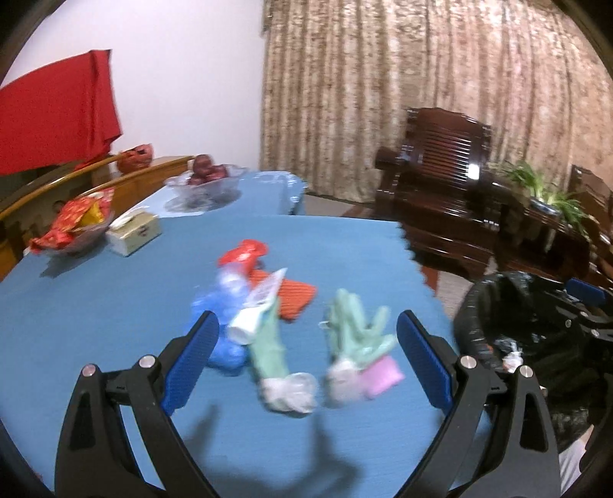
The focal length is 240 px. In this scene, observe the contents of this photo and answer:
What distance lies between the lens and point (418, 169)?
1.58 metres

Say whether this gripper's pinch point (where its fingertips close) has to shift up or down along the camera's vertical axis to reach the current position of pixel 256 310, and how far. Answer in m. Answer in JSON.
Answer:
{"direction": "down", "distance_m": 0.025}

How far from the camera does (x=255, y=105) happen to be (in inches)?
84.44

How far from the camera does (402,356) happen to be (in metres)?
0.24

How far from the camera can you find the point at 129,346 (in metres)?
0.22

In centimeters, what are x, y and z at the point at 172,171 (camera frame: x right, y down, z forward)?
(-83.7, -49.9, 122.7)

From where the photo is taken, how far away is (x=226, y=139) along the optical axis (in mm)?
1986

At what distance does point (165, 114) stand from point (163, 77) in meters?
0.32

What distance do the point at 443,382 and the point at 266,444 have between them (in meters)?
0.17

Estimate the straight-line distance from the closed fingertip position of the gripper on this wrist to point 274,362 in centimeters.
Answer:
10.3

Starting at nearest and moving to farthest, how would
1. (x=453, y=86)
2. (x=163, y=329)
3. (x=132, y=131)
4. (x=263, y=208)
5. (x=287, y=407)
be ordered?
(x=287, y=407) < (x=163, y=329) < (x=263, y=208) < (x=132, y=131) < (x=453, y=86)

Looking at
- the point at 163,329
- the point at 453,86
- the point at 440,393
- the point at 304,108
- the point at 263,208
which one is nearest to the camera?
the point at 440,393

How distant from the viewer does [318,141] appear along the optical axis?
84.31 inches

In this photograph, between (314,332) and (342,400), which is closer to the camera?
(342,400)

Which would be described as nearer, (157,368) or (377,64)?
(157,368)

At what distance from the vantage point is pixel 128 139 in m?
1.13

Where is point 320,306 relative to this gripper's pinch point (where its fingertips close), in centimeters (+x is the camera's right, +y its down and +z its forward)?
(1.6, 3.9, 18.3)

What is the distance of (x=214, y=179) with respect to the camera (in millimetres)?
637

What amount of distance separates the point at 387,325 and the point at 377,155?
1.16 meters

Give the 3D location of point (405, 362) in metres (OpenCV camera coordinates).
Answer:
(0.111, 0.126, 0.231)

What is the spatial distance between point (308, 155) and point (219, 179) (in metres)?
1.85

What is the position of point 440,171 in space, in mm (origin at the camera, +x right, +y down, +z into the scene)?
(992, -605, 1507)

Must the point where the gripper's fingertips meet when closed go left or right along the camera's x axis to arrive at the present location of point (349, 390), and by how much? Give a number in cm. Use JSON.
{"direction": "right", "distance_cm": 3.6}

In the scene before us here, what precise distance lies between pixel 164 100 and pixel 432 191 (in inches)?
84.35

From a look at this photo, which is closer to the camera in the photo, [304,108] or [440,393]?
[440,393]

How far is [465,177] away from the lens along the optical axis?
140.8 cm

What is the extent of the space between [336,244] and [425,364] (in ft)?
1.26
